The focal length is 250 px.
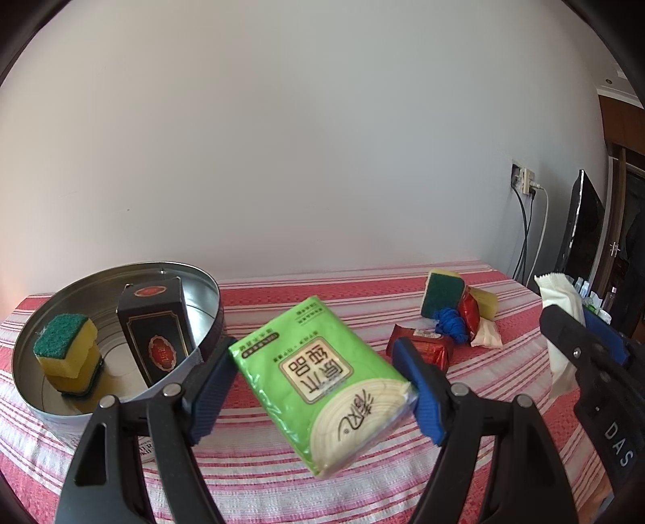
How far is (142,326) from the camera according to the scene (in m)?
0.146

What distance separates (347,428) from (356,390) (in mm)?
14

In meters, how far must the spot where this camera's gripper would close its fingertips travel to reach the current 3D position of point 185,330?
0.106

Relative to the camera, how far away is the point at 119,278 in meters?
0.270

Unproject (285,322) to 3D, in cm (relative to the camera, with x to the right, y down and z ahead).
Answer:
(-1.4, 2.1, 10.7)

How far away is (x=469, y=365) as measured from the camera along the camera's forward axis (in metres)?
0.233

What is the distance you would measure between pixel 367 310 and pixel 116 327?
13.76 inches

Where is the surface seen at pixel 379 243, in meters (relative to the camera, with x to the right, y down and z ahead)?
(0.123, -0.059, 0.465)

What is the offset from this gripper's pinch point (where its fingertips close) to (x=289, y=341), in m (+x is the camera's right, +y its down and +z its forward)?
(-0.011, -0.007, -0.032)

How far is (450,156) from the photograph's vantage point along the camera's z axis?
1.409ft

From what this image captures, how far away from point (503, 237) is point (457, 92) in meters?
0.445

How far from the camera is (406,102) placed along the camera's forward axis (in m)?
0.356

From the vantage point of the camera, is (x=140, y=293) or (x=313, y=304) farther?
(x=140, y=293)

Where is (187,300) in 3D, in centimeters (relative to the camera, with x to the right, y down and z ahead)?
(-17.0, 3.4, 29.5)

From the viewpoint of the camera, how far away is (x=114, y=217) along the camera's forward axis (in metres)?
0.294

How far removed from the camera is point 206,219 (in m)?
0.352

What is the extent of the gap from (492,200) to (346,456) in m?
0.693

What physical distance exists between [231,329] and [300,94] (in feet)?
1.163

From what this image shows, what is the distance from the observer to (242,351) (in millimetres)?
98

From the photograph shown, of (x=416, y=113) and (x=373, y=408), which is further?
(x=416, y=113)

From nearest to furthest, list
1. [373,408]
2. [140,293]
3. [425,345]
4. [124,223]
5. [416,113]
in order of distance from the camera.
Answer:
[373,408] < [140,293] < [425,345] < [124,223] < [416,113]

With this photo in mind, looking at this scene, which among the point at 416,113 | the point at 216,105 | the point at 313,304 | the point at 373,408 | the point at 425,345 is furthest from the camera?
the point at 416,113

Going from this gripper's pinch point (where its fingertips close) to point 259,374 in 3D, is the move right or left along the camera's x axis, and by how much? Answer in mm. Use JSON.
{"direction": "left", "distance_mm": 22}

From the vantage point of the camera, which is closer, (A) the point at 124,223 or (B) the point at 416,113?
(A) the point at 124,223

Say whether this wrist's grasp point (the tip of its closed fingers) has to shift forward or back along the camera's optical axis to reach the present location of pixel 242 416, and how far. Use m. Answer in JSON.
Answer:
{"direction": "forward", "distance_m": 0.044}

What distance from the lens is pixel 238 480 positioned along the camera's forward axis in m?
0.120

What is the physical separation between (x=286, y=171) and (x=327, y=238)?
5.37 inches
